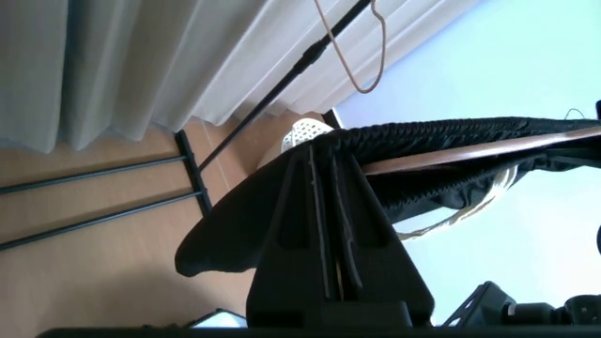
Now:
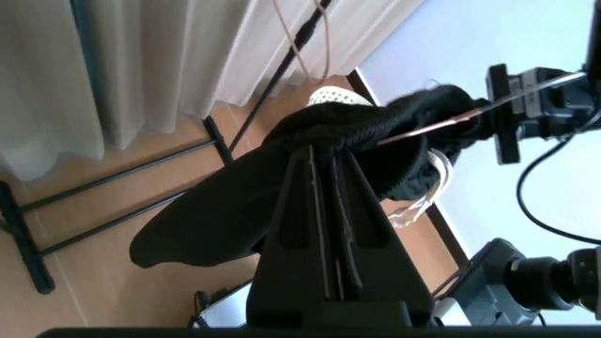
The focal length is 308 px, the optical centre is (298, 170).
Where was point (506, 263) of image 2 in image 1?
[502, 307]
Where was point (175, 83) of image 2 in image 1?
[158, 85]
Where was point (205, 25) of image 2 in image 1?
[204, 31]
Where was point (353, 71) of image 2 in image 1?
[329, 111]
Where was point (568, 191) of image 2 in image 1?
[522, 246]
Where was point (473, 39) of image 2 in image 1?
[446, 97]
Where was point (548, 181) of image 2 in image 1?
[505, 235]
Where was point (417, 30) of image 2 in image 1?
[395, 81]
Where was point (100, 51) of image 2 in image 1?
[86, 30]
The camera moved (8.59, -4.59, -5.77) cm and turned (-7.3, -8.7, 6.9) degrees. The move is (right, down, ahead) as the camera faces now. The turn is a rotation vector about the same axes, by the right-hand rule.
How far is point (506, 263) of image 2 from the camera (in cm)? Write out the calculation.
Match in image 1: (502, 307)
Lens distortion: small
With the camera's turn undone = (502, 307) rotated by (7.3, 8.7, -6.9) degrees = (580, 246)
Parallax in x = 580 - 506 = 74 px
Pixels from centre = 580 - 298 = 282 px
Depth = (focal length * move right - pixels from centre * move ahead) / parallax = (308 * 8.59 - 282 * (-5.77)) / 74 = (2645.72 - (-1627.14)) / 74 = 4272.86 / 74 = 57.7 cm
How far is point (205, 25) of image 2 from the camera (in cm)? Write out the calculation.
Match in image 1: (204, 31)
Lens distortion: small
With the camera's turn undone = (204, 31) rotated by (7.3, 8.7, -6.9) degrees = (230, -2)
Parallax in y = -2 - 25 = -27 px
Pixels from centre = -2 - 170 = -172 px
Depth = (focal length * move down - pixels from centre * move ahead) / parallax = (308 * (-4.59) - (-172) * (-5.77)) / (-27) = (-1413.72 - 992.44) / (-27) = -2406.16 / (-27) = 89.1 cm
